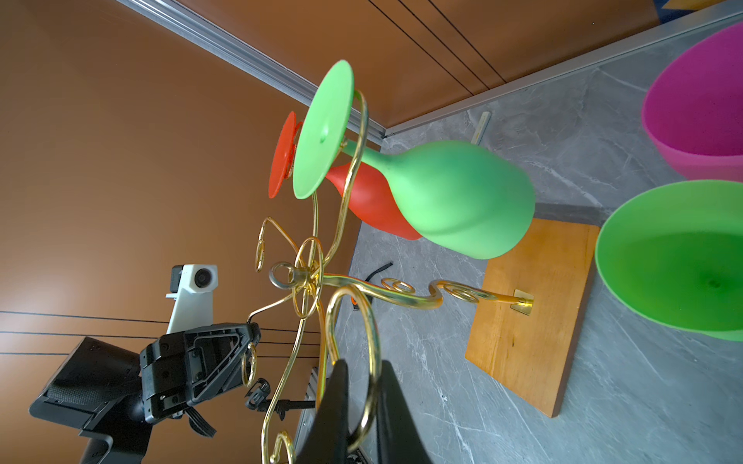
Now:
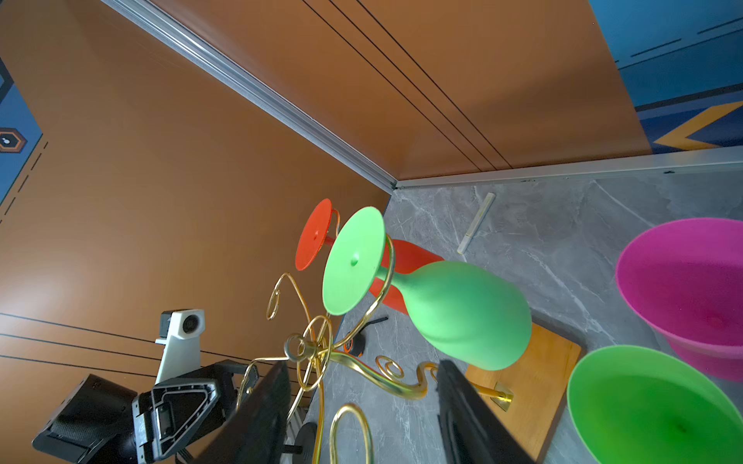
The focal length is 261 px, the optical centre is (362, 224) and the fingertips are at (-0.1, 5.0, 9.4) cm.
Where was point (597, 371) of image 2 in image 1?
[629, 228]
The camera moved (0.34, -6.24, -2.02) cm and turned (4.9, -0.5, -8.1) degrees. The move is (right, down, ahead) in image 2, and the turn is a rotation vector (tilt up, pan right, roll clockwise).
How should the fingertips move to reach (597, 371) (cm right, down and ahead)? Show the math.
Same point in image 1: (629, 228)
Lens distortion: small, but non-square pixels can throw off triangulation
Depth by eye ≈ 21.2 cm
Right of the camera ≈ 19.1 cm
Down from the camera ≈ 11.2 cm
From the fingertips = (right, down, depth) − fingertips = (19.1, 11.2, 21.2) − (-0.1, 5.0, 9.4) = (19.2, 6.2, 11.8) cm
Is that point where the fingertips would close? no
